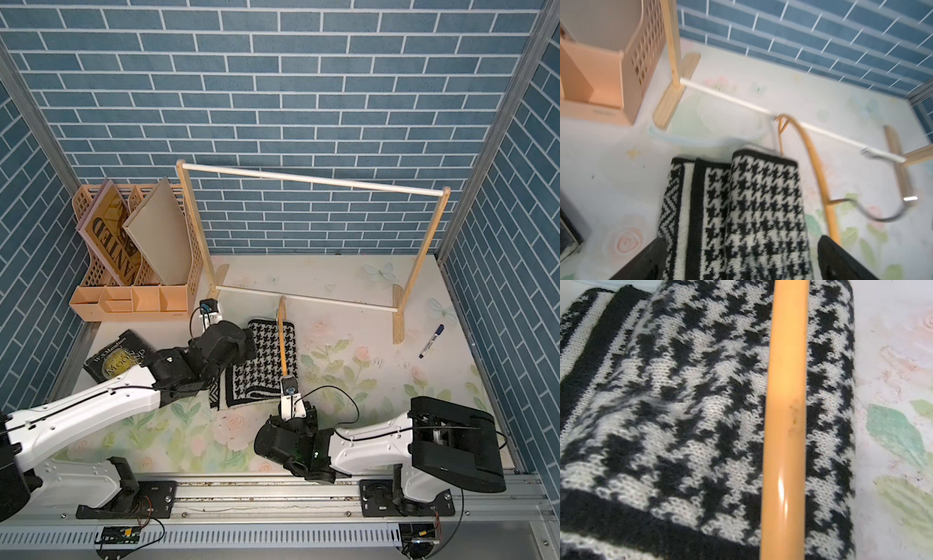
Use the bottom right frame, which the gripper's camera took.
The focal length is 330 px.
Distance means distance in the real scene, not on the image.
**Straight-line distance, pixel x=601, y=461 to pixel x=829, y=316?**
~16.3 centimetres.

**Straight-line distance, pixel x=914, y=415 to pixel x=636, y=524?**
~18.9 centimetres.

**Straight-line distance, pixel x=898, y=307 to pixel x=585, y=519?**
~29.4 centimetres.

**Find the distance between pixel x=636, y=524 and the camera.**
~13.4 centimetres.

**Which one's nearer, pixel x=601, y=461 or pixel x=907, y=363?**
Pixel x=601, y=461.

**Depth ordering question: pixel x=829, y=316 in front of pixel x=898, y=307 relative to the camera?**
Yes.

